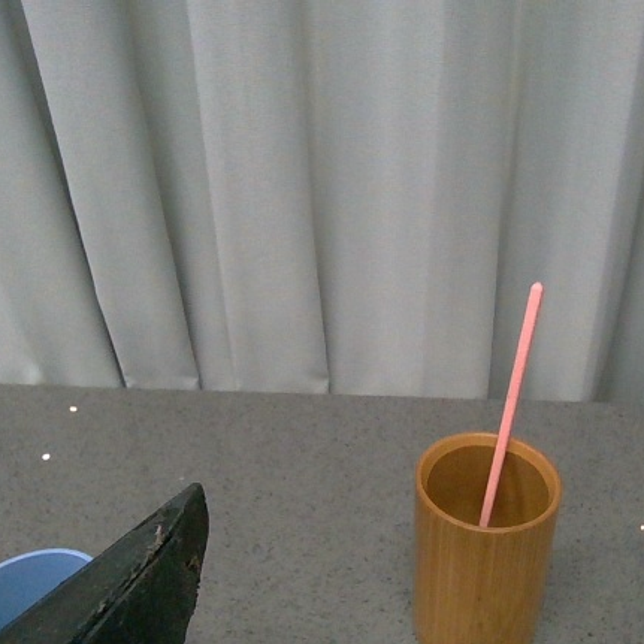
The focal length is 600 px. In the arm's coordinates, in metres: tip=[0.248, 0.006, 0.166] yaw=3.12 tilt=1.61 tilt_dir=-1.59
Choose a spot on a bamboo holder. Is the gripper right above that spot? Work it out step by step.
Bamboo holder: at (478, 576)
Going straight down, the gripper lands: below the image
Offset right in the image ≈ 0.032 m
Offset up in the image ≈ 0.151 m
Image right, in the arm's axes = (cos(yaw), sin(yaw)) = (cos(3.12), sin(3.12)) = (-1.000, 0.022)
Image up, in the arm's axes = (-sin(yaw), cos(yaw)) = (-0.022, -1.000)
Move = offset right × image right + offset up × image up = 0.032 × (-1.000, 0.022) + 0.151 × (-0.022, -1.000) = (-0.035, -0.150) m
Goal = tip + move = (0.248, 0.006) + (-0.035, -0.150) = (0.213, -0.144) m
Distance to move = √((-0.035)² + (-0.150)²) = 0.154 m
Lined up (within 0.02 m)? 0.154 ≥ 0.02, so no
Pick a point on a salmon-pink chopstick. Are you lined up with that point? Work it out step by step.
Salmon-pink chopstick: at (535, 295)
Going straight down, the gripper lands: below the image
Offset right in the image ≈ 0.073 m
Offset up in the image ≈ 0.251 m
Image right, in the arm's axes = (cos(yaw), sin(yaw)) = (cos(3.12), sin(3.12)) = (-1.000, 0.022)
Image up, in the arm's axes = (-sin(yaw), cos(yaw)) = (-0.022, -1.000)
Move = offset right × image right + offset up × image up = 0.073 × (-1.000, 0.022) + 0.251 × (-0.022, -1.000) = (-0.079, -0.249) m
Goal = tip + move = (0.248, 0.006) + (-0.079, -0.249) = (0.169, -0.243) m
Distance to move = √((-0.079)² + (-0.249)²) = 0.261 m
Lined up (within 0.02 m)? 0.261 ≥ 0.02, so no
